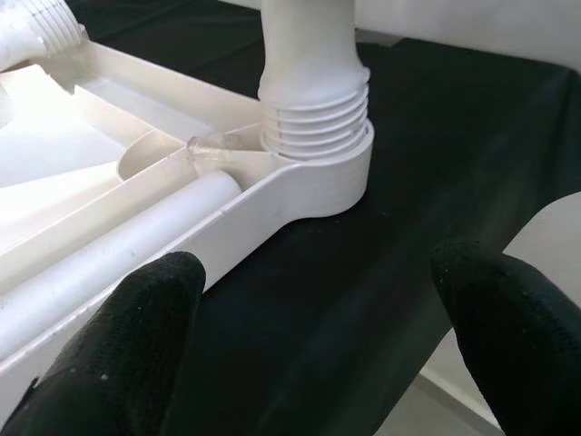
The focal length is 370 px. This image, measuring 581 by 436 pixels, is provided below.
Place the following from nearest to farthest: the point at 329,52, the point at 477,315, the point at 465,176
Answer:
the point at 477,315 < the point at 329,52 < the point at 465,176

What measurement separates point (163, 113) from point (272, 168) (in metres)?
0.170

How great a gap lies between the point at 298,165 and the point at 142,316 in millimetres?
129

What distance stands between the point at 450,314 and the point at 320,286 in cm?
10.1

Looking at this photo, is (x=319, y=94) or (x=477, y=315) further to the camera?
(x=319, y=94)

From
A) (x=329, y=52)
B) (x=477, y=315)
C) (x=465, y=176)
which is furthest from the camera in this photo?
(x=465, y=176)

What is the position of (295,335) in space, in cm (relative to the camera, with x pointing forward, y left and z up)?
(17.1, 0.0, -5.4)

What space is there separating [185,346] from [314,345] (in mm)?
94

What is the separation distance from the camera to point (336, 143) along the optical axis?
0.185 metres

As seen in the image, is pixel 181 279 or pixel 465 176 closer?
pixel 181 279

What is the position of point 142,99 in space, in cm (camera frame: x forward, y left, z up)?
(34.0, 14.0, 10.8)

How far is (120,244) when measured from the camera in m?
0.169

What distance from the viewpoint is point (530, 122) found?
295 mm

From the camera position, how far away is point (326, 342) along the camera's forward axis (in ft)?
0.556

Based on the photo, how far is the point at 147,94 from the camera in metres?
0.338

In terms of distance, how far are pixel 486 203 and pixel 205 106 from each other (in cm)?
21.3

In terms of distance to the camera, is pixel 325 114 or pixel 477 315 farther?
pixel 325 114

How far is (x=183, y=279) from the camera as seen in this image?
8.8 centimetres

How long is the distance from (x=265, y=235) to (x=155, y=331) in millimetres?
134

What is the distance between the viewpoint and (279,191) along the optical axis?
0.626ft

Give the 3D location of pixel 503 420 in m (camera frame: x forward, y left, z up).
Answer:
(0.074, -0.041, -0.041)

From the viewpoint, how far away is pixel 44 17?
0.310 metres

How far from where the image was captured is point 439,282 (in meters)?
0.097
